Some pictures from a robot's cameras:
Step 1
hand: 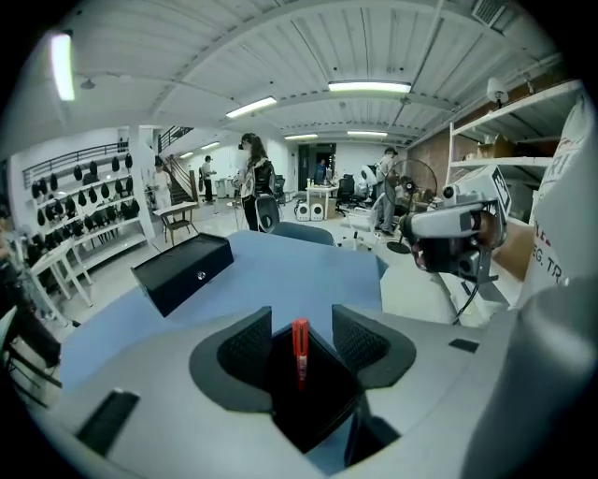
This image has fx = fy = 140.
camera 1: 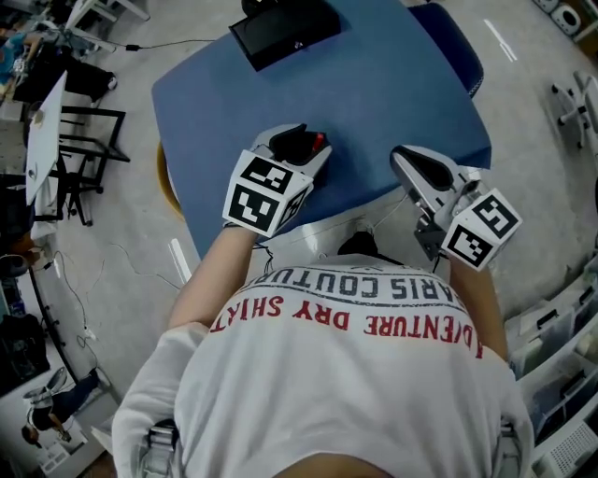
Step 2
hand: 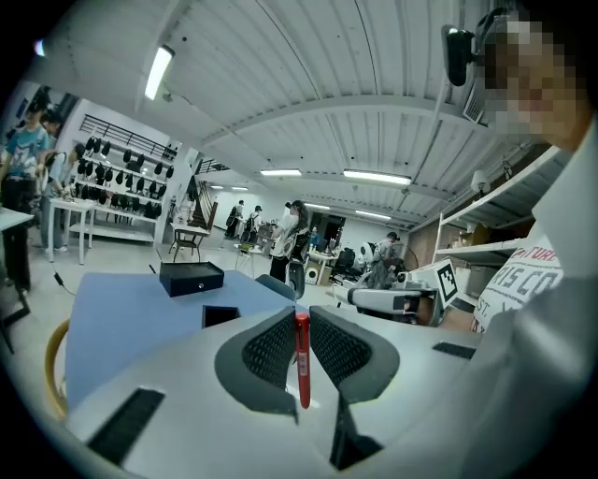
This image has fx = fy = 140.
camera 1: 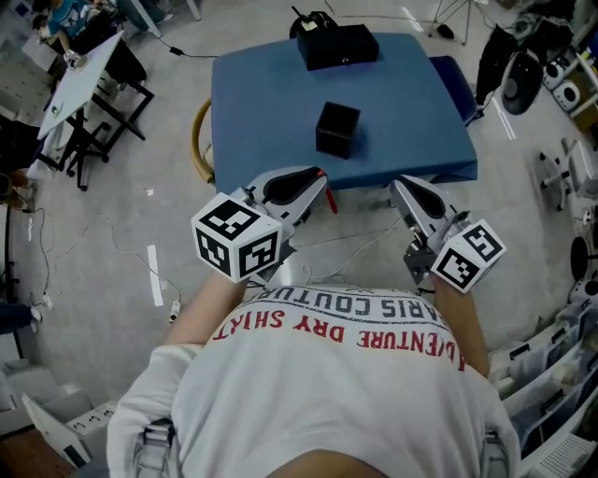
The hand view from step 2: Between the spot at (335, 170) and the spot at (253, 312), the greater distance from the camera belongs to the spot at (335, 170).
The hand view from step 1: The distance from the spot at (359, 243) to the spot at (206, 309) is 2.32 metres.
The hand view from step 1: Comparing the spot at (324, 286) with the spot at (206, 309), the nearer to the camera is the spot at (206, 309).
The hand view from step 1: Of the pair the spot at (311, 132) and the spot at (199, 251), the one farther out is the spot at (311, 132).
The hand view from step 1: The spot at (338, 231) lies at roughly 2.73 metres from the camera.
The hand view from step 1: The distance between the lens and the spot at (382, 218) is 2.70 metres.
